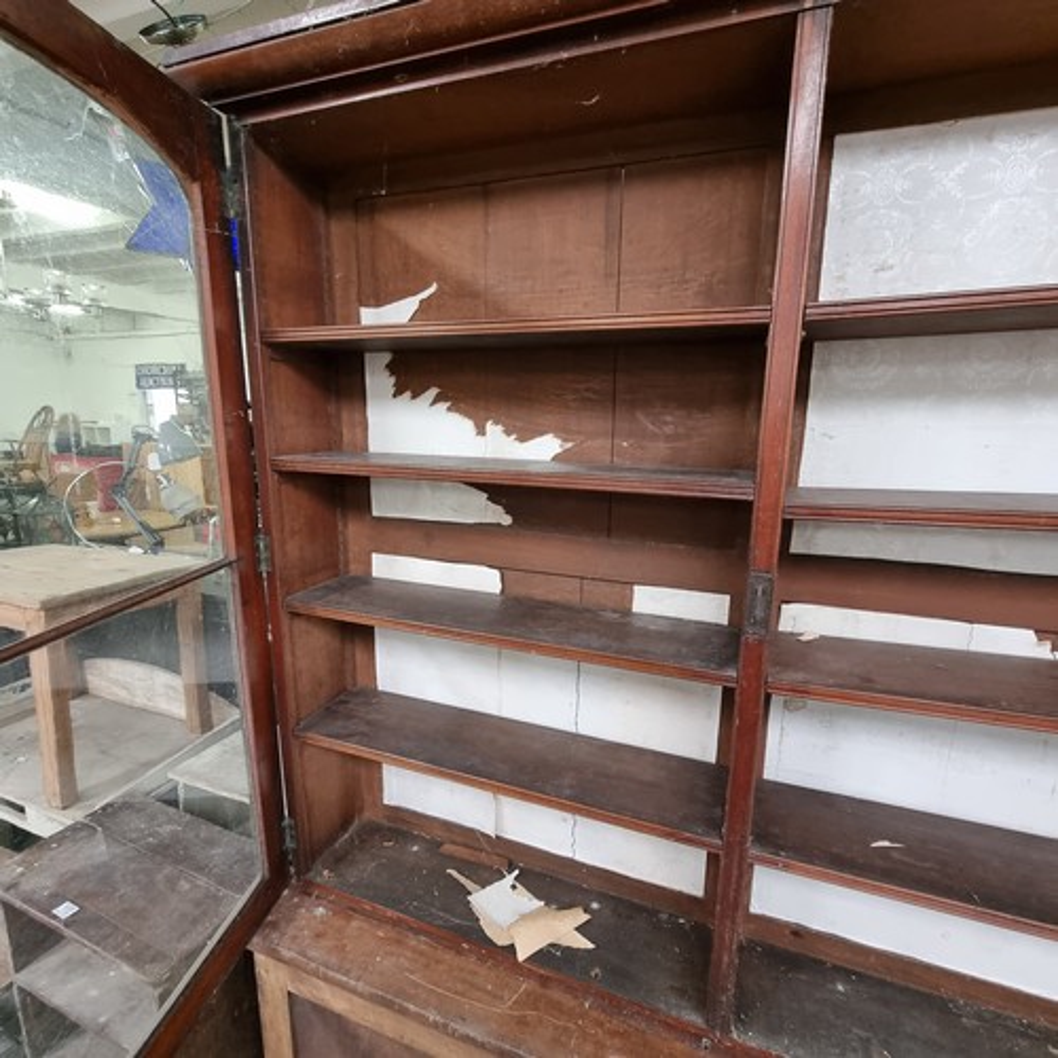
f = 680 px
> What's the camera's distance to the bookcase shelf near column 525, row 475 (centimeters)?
The camera is separated from the bookcase shelf near column 525, row 475 by 128 cm.
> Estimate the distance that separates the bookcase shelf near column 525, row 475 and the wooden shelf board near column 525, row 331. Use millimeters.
The 3D distance between the bookcase shelf near column 525, row 475 and the wooden shelf board near column 525, row 331 comes to 262 mm.
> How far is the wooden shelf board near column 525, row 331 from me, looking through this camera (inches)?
The wooden shelf board near column 525, row 331 lies at roughly 49 in from the camera.
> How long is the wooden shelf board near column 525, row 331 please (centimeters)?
The span of the wooden shelf board near column 525, row 331 along its longest direction is 93 cm.
